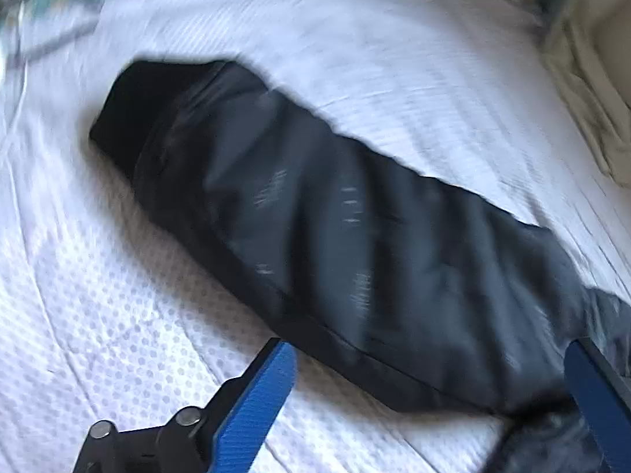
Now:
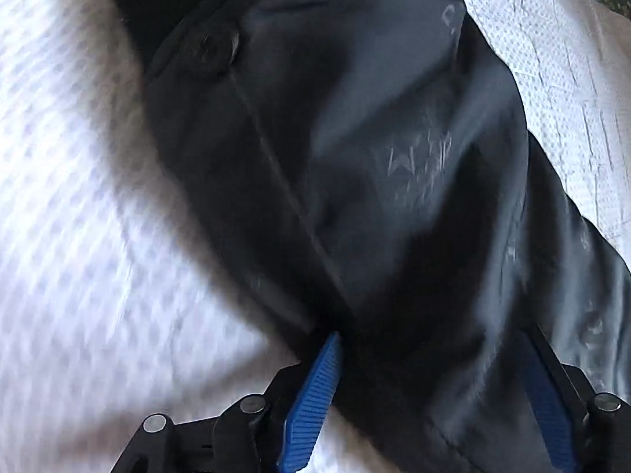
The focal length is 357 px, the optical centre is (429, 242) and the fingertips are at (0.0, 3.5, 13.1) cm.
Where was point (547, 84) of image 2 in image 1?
[407, 91]
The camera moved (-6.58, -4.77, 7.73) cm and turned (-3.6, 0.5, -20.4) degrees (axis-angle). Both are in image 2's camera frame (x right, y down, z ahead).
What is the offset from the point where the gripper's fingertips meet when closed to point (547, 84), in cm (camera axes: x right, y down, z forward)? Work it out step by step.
Match in image 1: (407, 91)
Lens distortion: too large to triangulate
Estimated depth ≈ 26.6 cm
Right of the camera ≈ 10.0 cm
Down from the camera ≈ -13.3 cm
From the fingertips = (right, down, depth) - fingertips = (10.0, -13.3, 26.6) - (0.0, 3.5, 13.1) = (10.0, -16.8, 13.5) cm
Between the fingers? no
